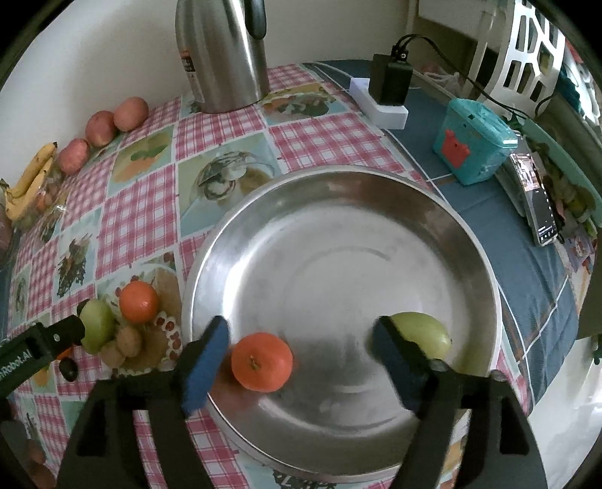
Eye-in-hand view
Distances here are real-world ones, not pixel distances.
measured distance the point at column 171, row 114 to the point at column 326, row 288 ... 0.396 m
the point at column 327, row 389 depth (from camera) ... 0.143 m
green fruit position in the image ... column 425, row 335
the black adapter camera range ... 0.200 m
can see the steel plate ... Y
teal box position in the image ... column 470, row 147
